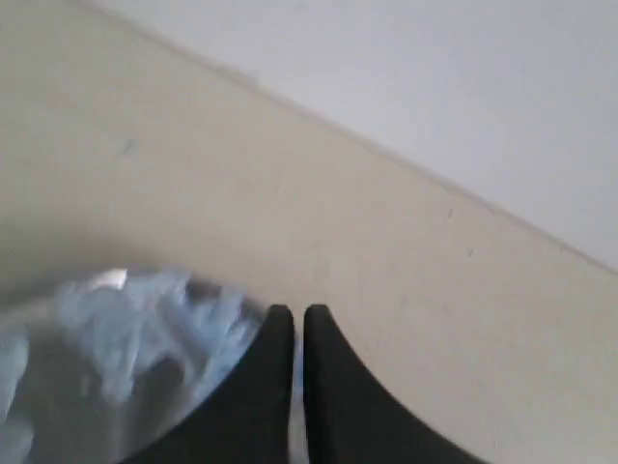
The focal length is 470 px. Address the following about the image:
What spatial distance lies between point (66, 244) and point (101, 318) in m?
0.04

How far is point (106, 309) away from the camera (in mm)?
173

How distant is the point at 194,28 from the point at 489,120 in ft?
0.43

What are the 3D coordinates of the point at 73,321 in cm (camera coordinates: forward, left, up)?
(16.9, 8.2, -3.9)

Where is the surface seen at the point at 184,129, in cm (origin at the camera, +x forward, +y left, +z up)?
(22.0, 5.7, 3.8)

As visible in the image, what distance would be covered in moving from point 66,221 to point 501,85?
17.6 cm

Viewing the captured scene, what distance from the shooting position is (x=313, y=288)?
0.22m

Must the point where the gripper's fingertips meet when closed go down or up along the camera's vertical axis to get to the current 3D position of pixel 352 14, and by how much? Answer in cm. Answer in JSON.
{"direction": "up", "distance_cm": 10.2}

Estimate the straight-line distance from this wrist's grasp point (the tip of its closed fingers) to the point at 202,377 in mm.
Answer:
82

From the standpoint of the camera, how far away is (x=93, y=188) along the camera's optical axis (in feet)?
0.64

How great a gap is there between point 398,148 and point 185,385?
150 millimetres

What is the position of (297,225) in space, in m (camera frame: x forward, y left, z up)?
(0.228, 0.005, -0.007)

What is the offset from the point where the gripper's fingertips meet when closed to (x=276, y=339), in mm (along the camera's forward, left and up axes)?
(-24, 6, 6)

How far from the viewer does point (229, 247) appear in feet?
0.69

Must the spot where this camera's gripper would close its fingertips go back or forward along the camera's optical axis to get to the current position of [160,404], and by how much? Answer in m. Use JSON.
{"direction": "forward", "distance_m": 0.057}

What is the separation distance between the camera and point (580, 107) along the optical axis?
0.588 feet

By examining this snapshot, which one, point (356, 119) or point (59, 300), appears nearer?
point (59, 300)

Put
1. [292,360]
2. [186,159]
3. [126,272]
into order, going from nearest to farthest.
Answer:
1. [292,360]
2. [126,272]
3. [186,159]

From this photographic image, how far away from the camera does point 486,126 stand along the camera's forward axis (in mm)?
207

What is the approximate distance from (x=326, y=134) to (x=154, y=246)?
105 millimetres

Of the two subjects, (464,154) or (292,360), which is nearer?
(292,360)

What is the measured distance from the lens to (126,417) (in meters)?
0.17

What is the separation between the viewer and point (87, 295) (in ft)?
0.56

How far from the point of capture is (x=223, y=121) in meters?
0.23

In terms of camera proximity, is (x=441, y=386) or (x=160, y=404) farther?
(x=441, y=386)

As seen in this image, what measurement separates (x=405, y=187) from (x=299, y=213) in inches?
2.62

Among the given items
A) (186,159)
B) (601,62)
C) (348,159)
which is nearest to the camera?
(601,62)
